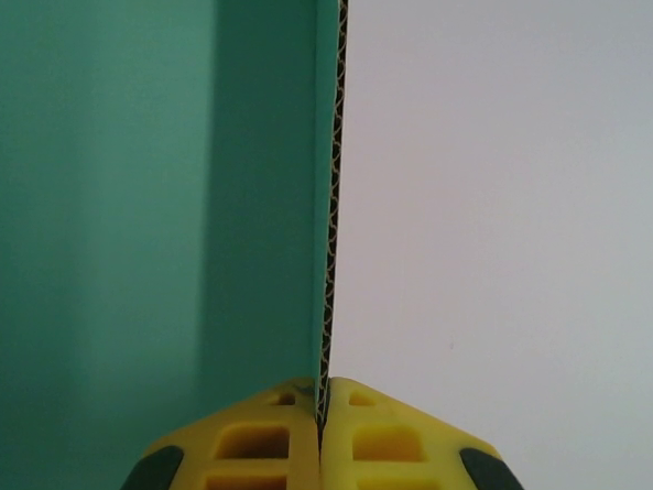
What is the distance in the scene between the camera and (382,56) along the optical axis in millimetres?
191

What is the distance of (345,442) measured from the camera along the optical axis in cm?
6.5

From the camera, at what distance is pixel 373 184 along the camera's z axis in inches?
7.43

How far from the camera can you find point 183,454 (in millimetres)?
62

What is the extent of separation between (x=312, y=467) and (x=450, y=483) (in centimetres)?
1.9

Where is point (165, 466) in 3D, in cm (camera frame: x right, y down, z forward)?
(-2.2, 3.1, 5.9)

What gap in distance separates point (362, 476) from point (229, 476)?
0.018 m

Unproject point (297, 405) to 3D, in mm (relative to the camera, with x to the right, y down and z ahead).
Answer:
(-5, 30, 80)

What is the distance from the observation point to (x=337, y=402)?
0.255ft

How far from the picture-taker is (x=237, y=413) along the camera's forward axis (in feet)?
0.248

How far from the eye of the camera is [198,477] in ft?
0.187

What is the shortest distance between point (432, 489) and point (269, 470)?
0.073ft

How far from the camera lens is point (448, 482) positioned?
0.056 meters

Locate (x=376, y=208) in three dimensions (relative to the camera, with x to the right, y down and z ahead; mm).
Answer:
(22, -16, 188)

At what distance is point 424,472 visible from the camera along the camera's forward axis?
5.9 cm

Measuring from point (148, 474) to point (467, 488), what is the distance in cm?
4.2
